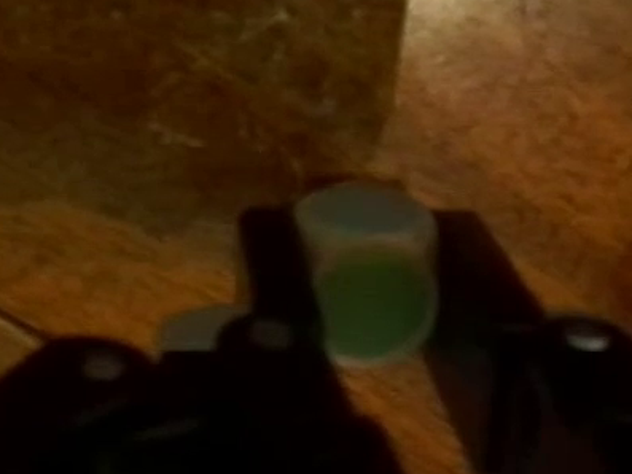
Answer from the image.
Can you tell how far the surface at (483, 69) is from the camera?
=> 19.3 centimeters, roughly.
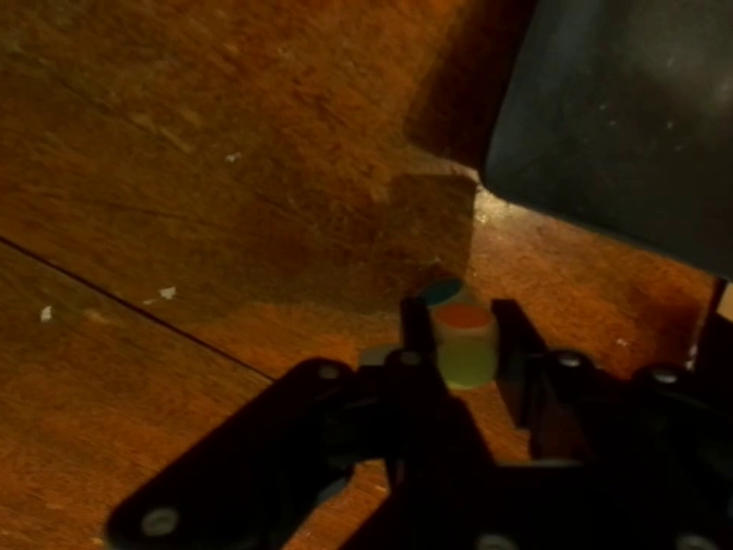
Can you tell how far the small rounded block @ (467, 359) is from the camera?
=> 15.0 centimeters, roughly.
